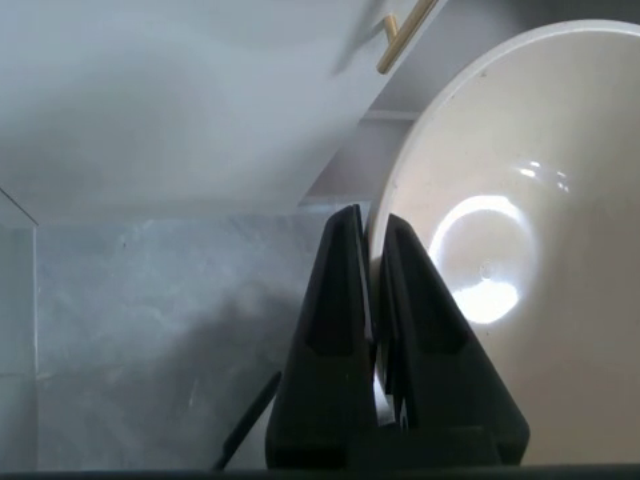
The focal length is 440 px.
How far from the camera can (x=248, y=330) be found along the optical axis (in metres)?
0.826

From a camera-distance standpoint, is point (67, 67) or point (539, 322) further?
point (67, 67)

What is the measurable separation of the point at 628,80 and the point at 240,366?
2.524 ft

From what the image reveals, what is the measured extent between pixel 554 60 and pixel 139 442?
0.808m

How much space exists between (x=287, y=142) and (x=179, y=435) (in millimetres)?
551

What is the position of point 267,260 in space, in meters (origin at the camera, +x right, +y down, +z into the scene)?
(-0.103, 0.041, 0.868)

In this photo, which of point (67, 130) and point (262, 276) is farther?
point (262, 276)

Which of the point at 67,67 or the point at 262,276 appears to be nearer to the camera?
the point at 67,67

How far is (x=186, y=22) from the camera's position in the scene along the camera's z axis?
28.4cm

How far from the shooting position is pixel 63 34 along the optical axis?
0.904ft

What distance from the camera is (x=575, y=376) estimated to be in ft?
0.546

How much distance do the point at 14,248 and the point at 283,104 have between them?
503 mm

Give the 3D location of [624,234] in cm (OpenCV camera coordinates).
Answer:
(12.0, -0.2, 16.6)

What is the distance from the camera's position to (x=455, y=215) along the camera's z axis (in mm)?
170

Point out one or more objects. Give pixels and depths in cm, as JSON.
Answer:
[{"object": "bowl", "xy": [578, 240], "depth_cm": 17.3}]

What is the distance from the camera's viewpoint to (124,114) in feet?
1.256

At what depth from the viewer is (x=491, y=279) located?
0.175 m

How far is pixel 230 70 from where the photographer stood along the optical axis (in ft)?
1.133
